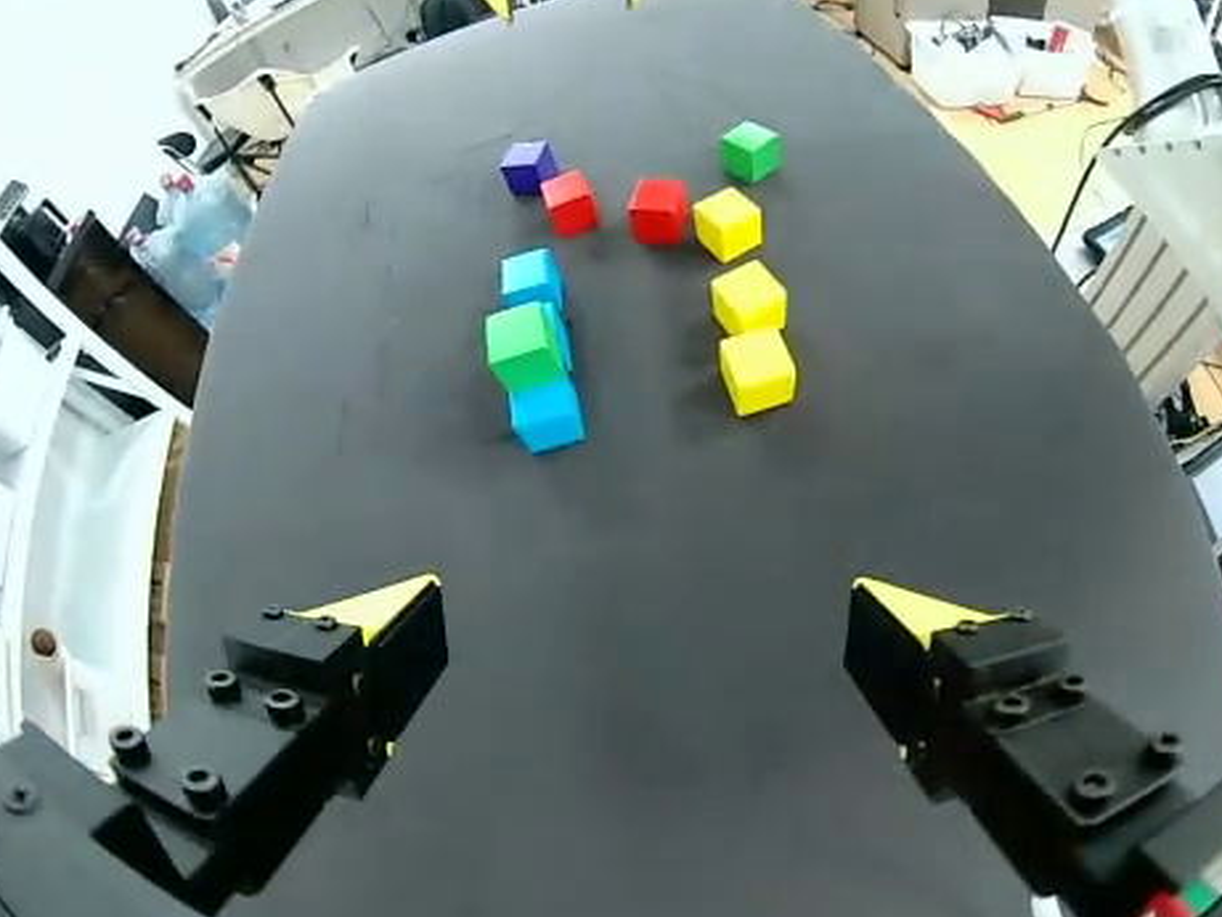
required jaw opening for the blue cube @ 544,412	3cm
width (the green cube @ 526,356)	3cm
more remote of the purple cube @ 526,165 and the green cube @ 526,356	the purple cube
